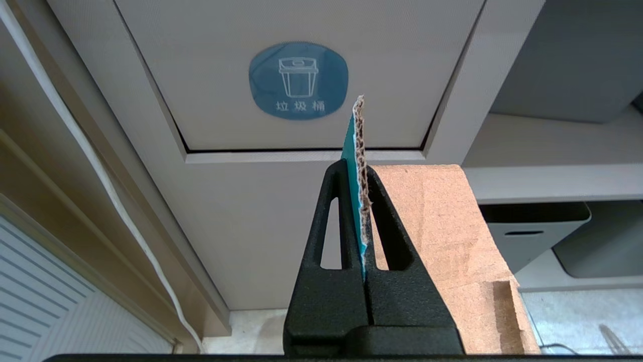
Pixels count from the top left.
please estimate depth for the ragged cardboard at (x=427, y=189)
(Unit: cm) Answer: 15.8 cm.
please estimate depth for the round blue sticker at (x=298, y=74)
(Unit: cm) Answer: 32.2 cm.
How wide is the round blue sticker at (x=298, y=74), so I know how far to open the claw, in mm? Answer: 99 mm.
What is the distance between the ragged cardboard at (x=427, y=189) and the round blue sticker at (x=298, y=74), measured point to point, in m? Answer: 0.211 m.
